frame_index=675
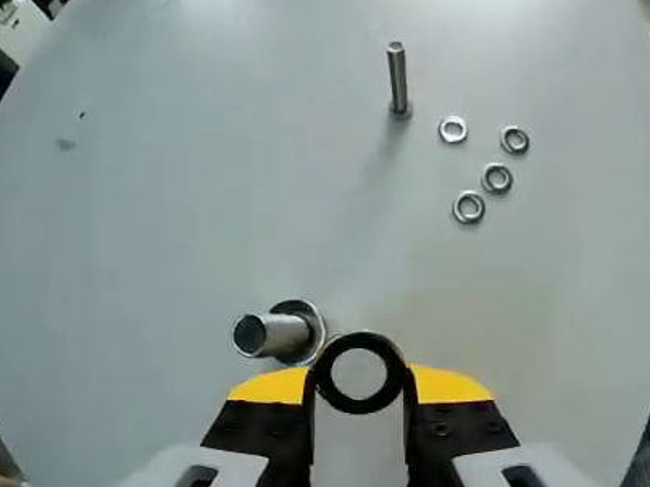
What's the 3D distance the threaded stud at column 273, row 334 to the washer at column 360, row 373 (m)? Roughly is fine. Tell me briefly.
Looks like 0.07 m.
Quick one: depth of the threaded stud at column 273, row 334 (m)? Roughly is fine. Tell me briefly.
Approximately 0.14 m.
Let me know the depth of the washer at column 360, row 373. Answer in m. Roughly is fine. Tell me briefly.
Roughly 0.18 m.
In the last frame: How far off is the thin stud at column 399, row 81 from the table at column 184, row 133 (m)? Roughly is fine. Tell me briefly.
Around 0.18 m.
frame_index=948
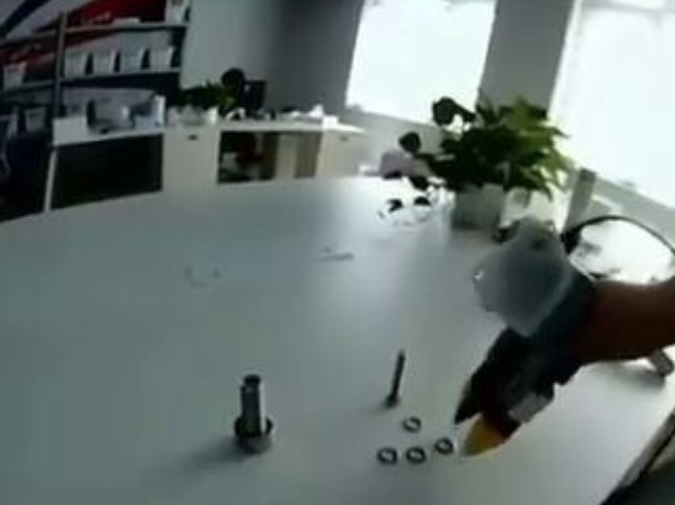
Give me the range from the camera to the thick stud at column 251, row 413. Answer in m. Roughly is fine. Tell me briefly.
About 0.34 m.
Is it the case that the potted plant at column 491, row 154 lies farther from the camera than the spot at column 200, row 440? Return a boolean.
True
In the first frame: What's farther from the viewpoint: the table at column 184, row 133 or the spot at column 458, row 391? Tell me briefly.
the table at column 184, row 133
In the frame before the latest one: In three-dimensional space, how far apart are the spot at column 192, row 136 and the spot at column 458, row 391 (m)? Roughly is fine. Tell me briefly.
About 0.25 m.
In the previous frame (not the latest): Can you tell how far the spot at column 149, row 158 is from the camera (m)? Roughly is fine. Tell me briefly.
Around 0.26 m.
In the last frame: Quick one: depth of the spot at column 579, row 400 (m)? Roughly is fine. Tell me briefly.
Roughly 0.45 m.
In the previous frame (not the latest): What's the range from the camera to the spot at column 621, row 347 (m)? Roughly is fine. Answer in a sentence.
The depth is 0.14 m.
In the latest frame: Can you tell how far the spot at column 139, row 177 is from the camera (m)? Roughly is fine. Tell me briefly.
4.58 m.
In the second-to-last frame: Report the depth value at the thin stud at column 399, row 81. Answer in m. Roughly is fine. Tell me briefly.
Close to 0.17 m.
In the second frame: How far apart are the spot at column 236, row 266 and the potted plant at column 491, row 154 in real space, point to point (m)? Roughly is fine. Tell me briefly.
About 0.63 m.
